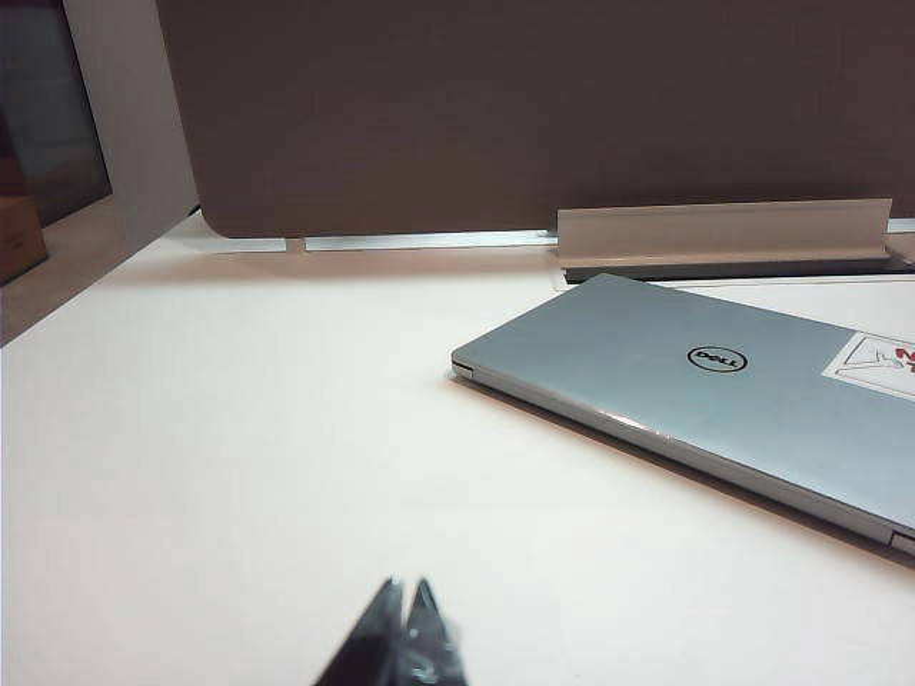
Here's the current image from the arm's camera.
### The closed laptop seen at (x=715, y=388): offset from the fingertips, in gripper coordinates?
Go 171 millimeters to the right, 157 millimeters down and 304 millimeters forward.

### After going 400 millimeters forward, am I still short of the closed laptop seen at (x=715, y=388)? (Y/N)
N

